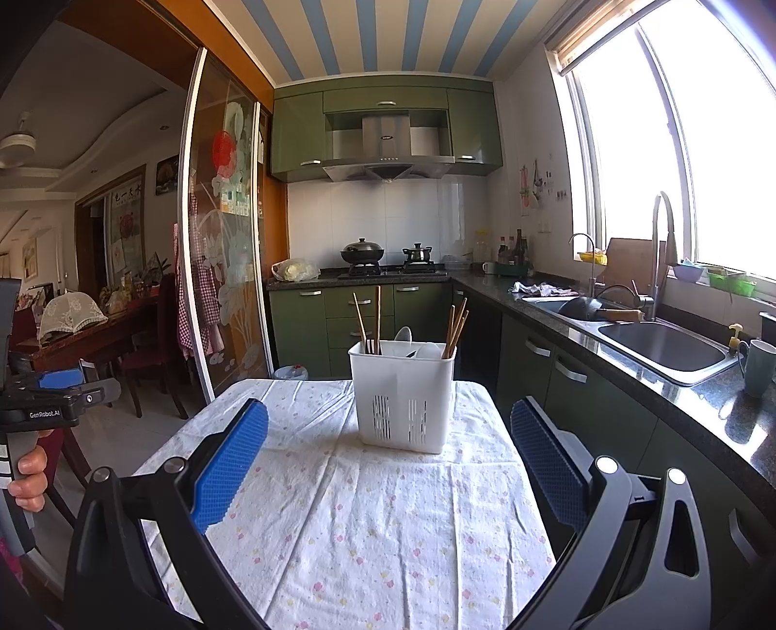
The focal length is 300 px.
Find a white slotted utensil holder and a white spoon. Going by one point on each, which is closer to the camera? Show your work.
White slotted utensil holder: pixel (403, 395), depth ≈ 40.5 cm
White spoon: pixel (404, 335), depth ≈ 45.6 cm
Compare the depths: 40.5 < 45.6
Closer: white slotted utensil holder
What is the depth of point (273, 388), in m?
0.654
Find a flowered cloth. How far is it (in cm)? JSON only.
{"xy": [369, 524], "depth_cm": 29.3}
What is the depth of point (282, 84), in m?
1.741
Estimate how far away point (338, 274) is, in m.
2.246
